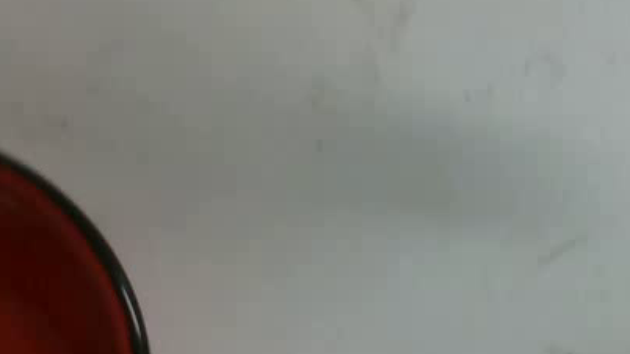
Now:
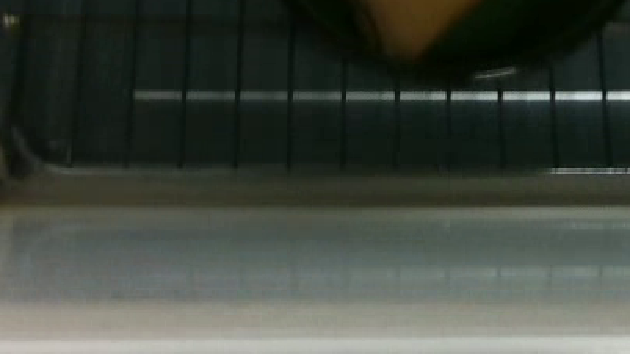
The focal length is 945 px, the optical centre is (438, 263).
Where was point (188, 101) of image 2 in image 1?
out of view
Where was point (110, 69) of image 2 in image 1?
out of view
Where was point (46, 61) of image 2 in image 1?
out of view
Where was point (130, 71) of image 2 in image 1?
out of view
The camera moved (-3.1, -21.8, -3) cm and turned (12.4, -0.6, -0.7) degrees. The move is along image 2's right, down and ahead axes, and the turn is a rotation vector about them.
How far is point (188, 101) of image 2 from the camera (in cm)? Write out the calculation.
In image 1: out of view, so can't triangulate
Estimated depth ~ 46.1 cm
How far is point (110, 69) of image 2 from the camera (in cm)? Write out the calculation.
In image 1: out of view, so can't triangulate
Estimated depth ~ 46.6 cm
